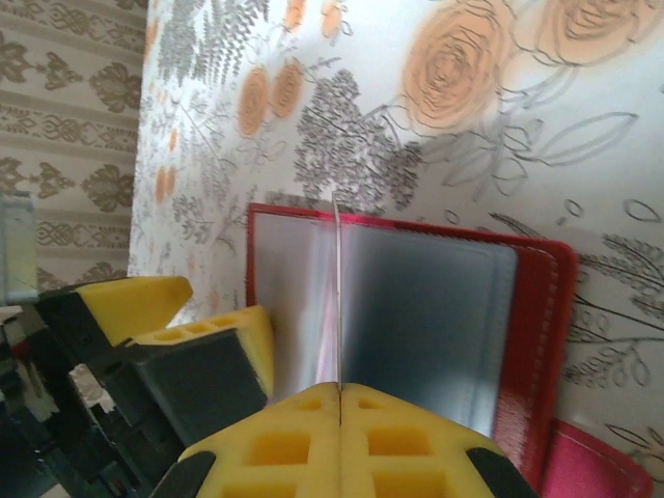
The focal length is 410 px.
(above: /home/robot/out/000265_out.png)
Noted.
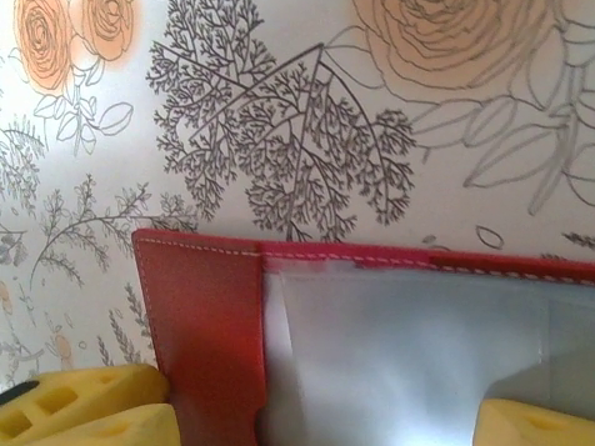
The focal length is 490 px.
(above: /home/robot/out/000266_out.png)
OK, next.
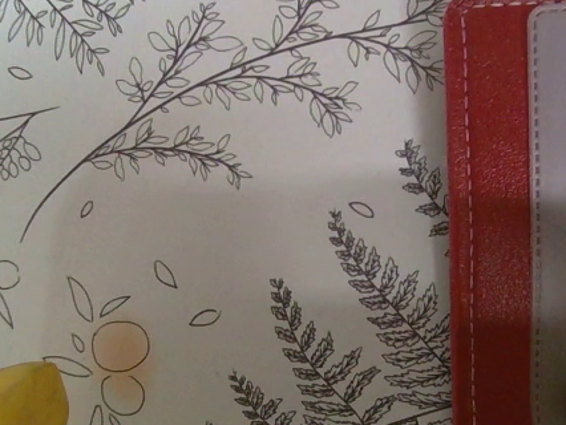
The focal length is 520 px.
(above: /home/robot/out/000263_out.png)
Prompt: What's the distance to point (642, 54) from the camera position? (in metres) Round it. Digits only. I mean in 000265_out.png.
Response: 0.08

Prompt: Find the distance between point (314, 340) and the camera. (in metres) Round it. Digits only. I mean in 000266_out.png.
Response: 0.12

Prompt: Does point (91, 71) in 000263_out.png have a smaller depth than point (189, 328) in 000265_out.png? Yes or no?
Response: Yes.

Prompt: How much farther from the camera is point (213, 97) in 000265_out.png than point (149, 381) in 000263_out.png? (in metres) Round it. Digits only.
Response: 0.19

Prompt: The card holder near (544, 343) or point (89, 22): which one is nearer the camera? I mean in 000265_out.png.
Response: card holder near (544, 343)

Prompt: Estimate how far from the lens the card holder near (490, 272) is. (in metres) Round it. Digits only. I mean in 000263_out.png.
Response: 0.09

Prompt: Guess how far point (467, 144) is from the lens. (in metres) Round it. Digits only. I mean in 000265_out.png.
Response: 0.12

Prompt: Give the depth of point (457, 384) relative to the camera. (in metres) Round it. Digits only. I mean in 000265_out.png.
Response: 0.11

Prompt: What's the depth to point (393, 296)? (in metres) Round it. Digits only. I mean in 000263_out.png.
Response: 0.10

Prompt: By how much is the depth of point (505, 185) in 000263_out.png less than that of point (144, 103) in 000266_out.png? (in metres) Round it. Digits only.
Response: 0.05

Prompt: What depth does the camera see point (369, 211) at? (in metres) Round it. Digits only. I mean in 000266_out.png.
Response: 0.10

